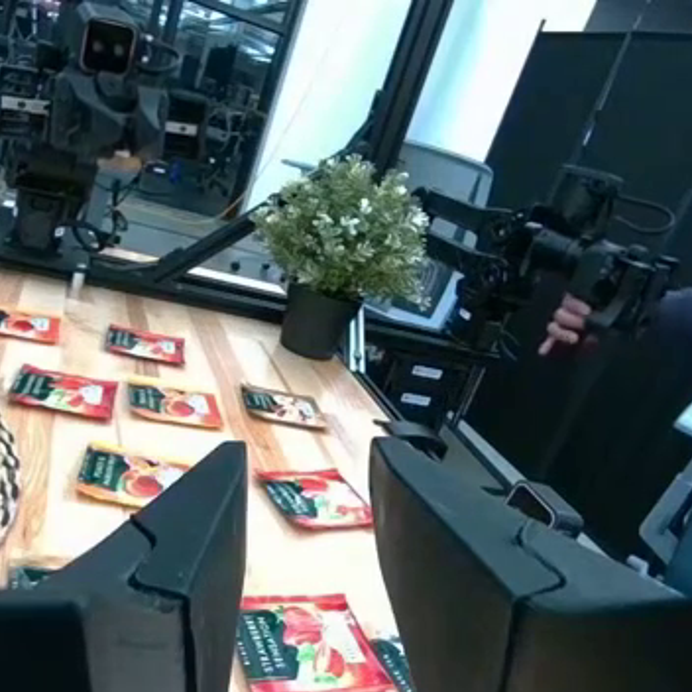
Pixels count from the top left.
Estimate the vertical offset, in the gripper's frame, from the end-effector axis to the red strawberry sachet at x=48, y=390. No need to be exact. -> down by 129 millimetres
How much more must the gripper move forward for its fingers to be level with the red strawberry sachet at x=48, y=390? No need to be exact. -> roughly 343 millimetres
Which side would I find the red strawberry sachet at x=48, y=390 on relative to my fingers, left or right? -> left
